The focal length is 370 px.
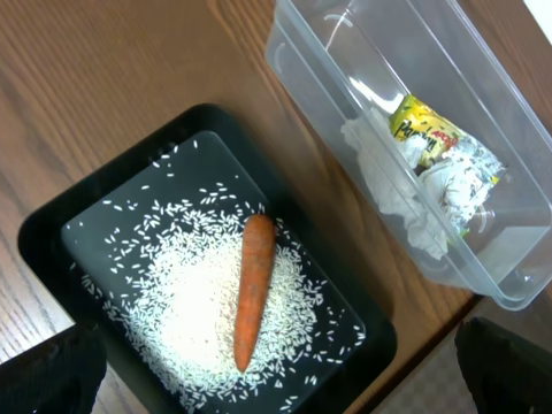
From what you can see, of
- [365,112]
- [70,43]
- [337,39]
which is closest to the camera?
[365,112]

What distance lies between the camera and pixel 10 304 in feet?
0.954

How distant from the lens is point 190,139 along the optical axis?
33.4cm

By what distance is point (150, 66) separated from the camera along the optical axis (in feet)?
1.102

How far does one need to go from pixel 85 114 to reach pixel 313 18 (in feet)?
0.780

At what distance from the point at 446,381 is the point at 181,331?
10.40 inches

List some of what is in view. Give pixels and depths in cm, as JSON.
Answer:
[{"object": "orange carrot", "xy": [253, 288], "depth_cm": 31.1}, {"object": "yellow-green wrapper", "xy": [443, 143], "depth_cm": 35.2}, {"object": "crumpled tissue", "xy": [391, 190], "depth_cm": 31.3}, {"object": "black tray", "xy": [58, 230], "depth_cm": 30.2}]

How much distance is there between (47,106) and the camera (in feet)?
1.027

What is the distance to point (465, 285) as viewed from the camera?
31.4 centimetres

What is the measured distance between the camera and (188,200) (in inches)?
12.89

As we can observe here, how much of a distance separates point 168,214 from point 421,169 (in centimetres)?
24.0

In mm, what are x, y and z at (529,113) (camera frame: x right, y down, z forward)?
(212, -79, 308)

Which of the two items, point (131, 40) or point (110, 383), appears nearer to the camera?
point (110, 383)

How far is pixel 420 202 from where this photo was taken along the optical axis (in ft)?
0.935

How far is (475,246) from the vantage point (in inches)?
15.32

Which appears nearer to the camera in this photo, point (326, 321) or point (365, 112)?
point (365, 112)

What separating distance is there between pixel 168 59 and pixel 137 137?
0.079 metres

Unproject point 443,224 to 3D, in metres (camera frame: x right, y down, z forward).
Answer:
(0.124, 0.013, 0.275)
